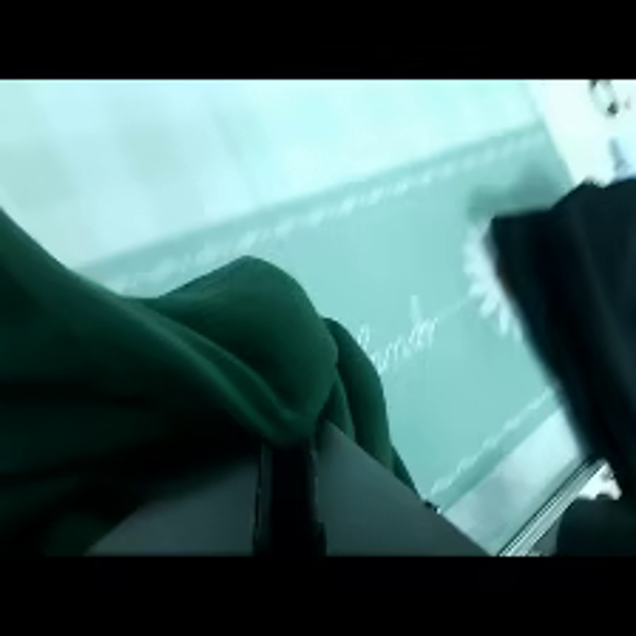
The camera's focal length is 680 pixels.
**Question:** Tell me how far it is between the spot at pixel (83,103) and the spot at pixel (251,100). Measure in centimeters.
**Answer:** about 13.0 centimeters

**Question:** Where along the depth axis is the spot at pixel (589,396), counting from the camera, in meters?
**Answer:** about 0.643 meters

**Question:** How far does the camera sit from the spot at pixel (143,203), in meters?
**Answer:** about 0.421 meters

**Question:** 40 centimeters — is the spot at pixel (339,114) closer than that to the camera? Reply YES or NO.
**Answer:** NO

